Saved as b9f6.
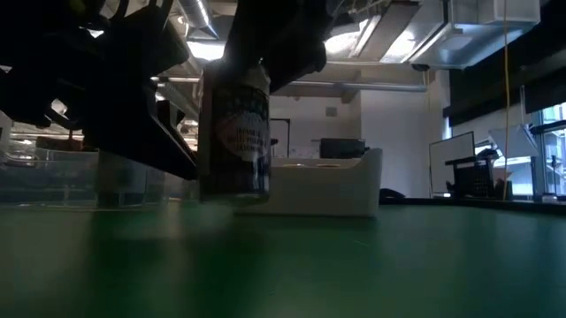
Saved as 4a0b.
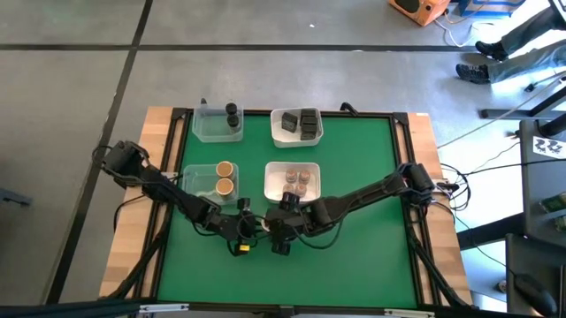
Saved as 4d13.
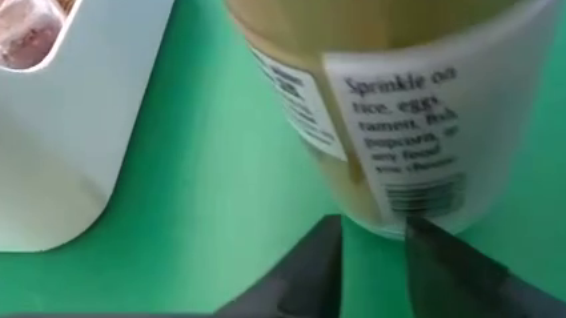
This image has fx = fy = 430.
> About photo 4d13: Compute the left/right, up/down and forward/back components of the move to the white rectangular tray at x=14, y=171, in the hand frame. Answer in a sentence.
The arm brings its fingertips to the white rectangular tray at x=14, y=171 by translating the gripper 9.9 centimeters to the left, 1.1 centimeters up and 1.8 centimeters forward.
